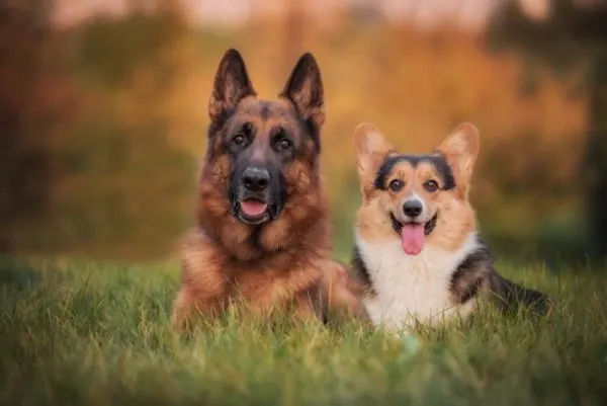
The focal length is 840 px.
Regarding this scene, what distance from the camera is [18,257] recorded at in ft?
24.7

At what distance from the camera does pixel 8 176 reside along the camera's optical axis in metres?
9.81

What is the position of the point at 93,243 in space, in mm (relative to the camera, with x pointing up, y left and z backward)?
(-462, 2394, -9594)

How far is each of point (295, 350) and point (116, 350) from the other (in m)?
0.84

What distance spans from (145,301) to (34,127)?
224 inches

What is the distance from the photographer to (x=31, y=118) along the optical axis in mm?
10094

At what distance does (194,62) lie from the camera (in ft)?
30.2

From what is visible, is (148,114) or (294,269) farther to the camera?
(148,114)

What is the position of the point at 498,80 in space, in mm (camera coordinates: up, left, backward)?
(1313, -2089, -9023)

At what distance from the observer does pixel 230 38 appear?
9023mm

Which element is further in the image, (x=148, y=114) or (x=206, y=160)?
(x=148, y=114)

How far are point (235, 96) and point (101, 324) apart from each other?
4.65ft

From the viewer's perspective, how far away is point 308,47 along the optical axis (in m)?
9.41

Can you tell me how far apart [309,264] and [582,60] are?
17.1 ft

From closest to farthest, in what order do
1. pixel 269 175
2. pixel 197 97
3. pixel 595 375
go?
pixel 595 375
pixel 269 175
pixel 197 97

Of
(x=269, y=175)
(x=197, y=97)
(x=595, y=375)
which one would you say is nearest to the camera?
(x=595, y=375)

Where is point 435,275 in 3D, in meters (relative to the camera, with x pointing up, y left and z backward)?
(-0.40, -0.72, -4.60)

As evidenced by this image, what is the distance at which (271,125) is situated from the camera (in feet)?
14.5

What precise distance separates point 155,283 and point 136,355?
6.22 ft

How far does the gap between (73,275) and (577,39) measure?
211 inches

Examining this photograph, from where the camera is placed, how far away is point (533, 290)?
5.11 meters

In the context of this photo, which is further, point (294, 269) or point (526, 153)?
point (526, 153)

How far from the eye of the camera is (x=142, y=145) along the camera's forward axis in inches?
398
